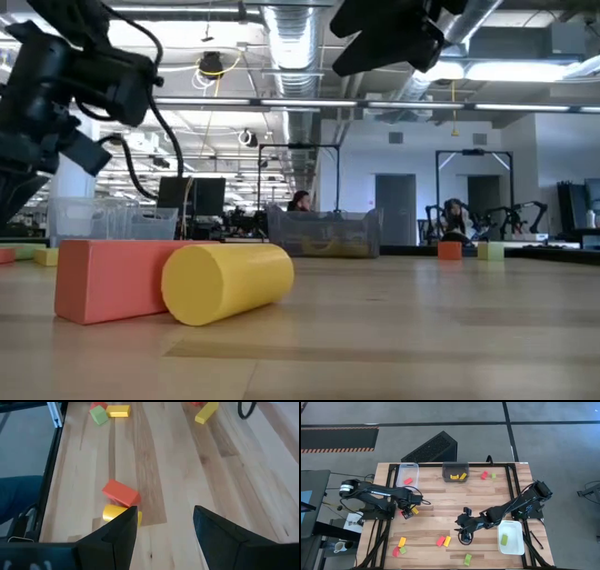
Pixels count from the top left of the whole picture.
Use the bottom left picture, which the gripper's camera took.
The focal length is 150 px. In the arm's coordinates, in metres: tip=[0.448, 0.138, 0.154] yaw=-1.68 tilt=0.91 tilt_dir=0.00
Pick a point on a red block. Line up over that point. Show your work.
Red block: at (120, 493)
Going straight down, the gripper lands at: (172, 548)
Gap right in the picture ~ -0.083 m
Gap up in the picture ~ 0.086 m
Picture right, in the arm's axes = (cos(yaw), sin(yaw)) = (cos(-1.68), sin(-1.68)) = (-0.109, -0.994)
Picture up, in the arm's axes = (-sin(yaw), cos(yaw)) = (0.994, -0.109)
Move = gap right * picture right + gap up * picture up = -0.083 * (-0.109, -0.994) + 0.086 * (0.994, -0.109) = (0.095, 0.073) m
Goal = tip + move = (0.448, 0.138) + (0.095, 0.073) = (0.543, 0.211) m
Length of the move = sqrt(0.095**2 + 0.073**2) = 0.120 m
Lined up before the move (within 0.02 m)? 0.120 >= 0.02, so no
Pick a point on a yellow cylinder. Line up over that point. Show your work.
Yellow cylinder: at (114, 512)
Going straight down, the gripper lands at: (172, 548)
Gap right in the picture ~ -0.091 m
Gap up in the picture ~ 0.053 m
Picture right, in the arm's axes = (cos(yaw), sin(yaw)) = (cos(-1.68), sin(-1.68)) = (-0.109, -0.994)
Picture up, in the arm's axes = (-sin(yaw), cos(yaw)) = (0.994, -0.109)
Move = gap right * picture right + gap up * picture up = -0.091 * (-0.109, -0.994) + 0.053 * (0.994, -0.109) = (0.063, 0.085) m
Goal = tip + move = (0.448, 0.138) + (0.063, 0.085) = (0.511, 0.223) m
Length of the move = sqrt(0.063**2 + 0.085**2) = 0.106 m
Lined up before the move (within 0.02 m)? 0.106 >= 0.02, so no
